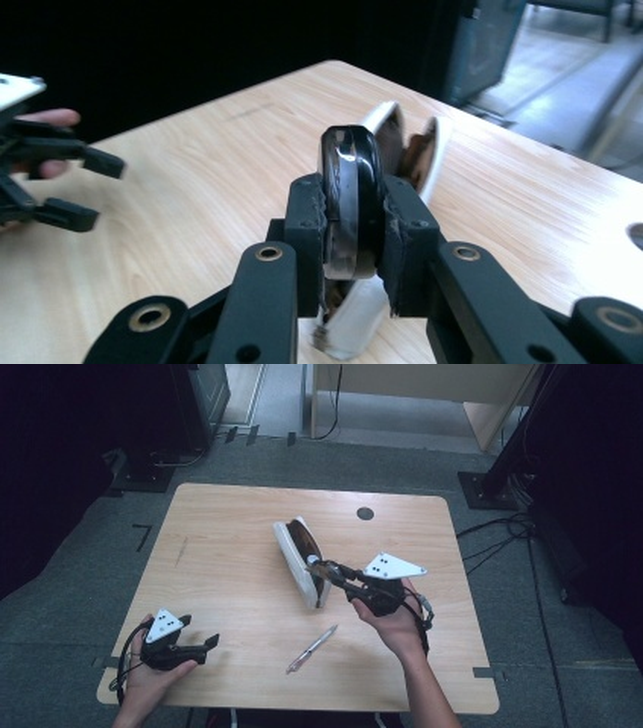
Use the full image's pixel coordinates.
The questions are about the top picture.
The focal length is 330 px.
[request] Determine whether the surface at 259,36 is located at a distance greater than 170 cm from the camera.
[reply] no
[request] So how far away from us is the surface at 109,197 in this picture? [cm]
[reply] roughly 37.5 cm
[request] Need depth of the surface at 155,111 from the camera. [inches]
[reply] roughly 35.2 in
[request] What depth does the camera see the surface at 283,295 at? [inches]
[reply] roughly 2.3 in
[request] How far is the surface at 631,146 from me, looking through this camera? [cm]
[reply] roughly 141.4 cm
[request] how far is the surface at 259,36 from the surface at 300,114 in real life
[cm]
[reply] roughly 65.6 cm
